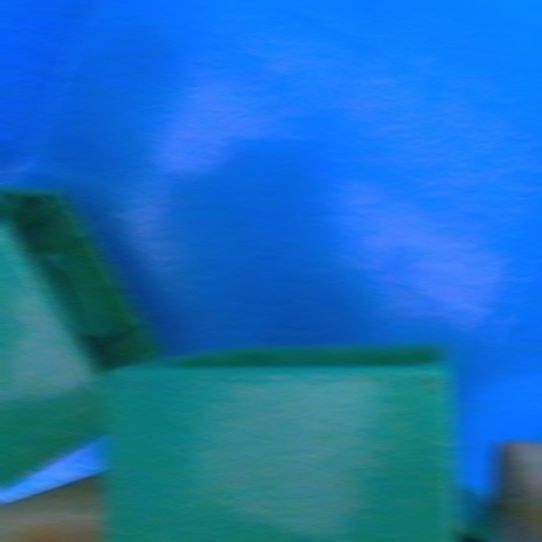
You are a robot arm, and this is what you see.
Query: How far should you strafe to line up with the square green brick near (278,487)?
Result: I'd say 7 mm left.
